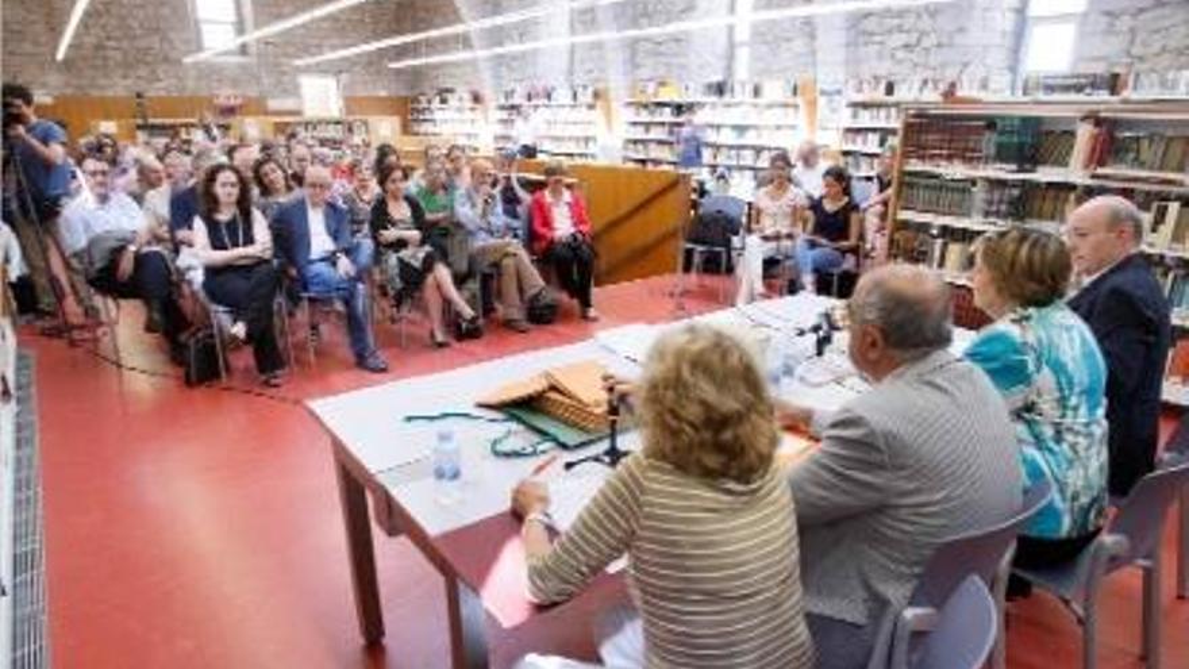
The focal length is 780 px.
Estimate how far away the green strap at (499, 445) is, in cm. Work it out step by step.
Endpoints: (403, 418), (554, 446)
Actual size ≈ 37.0 cm
Apparent size = √((554 − 403)² + (446 − 418)²) = 154 px
Distance from the camera = focal length × actual size / apparent size = 780 × 37.0 / 154 = 187.4 cm
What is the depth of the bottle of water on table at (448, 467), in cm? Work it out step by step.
Endpoints: (445, 429), (448, 505)
Actual size ≈ 17.1 cm
Apparent size = √((448 − 445)² + (505 − 429)²) = 76 px
Distance from the camera = focal length × actual size / apparent size = 780 × 17.1 / 76 = 175.5 cm
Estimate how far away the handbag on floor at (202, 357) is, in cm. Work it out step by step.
Endpoints: (198, 328), (202, 385)
Actual size ≈ 34.5 cm
Apparent size = √((202 − 198)² + (385 − 328)²) = 57 px
Distance from the camera = focal length × actual size / apparent size = 780 × 34.5 / 57 = 472.1 cm
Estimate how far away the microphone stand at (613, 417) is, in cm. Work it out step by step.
Endpoints: (615, 387), (567, 470)
Actual size ≈ 22.4 cm
Apparent size = √((615 − 567)² + (470 − 387)²) = 96 px
Distance from the camera = focal length × actual size / apparent size = 780 × 22.4 / 96 = 182.0 cm
